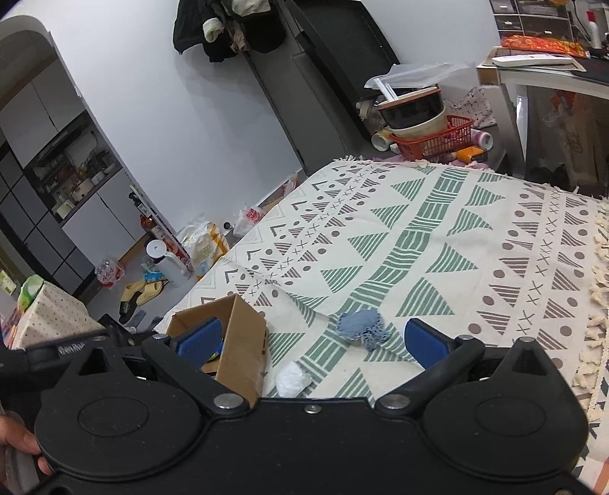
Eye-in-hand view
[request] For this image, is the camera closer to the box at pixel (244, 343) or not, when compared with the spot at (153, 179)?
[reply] Yes
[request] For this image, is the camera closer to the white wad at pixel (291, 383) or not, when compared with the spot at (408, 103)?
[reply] Yes
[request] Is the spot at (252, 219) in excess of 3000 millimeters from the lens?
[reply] No
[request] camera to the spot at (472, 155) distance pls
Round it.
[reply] 54 centimeters
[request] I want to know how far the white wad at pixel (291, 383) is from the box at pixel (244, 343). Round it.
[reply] 9 centimeters
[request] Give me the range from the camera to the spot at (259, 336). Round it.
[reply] 41 centimeters
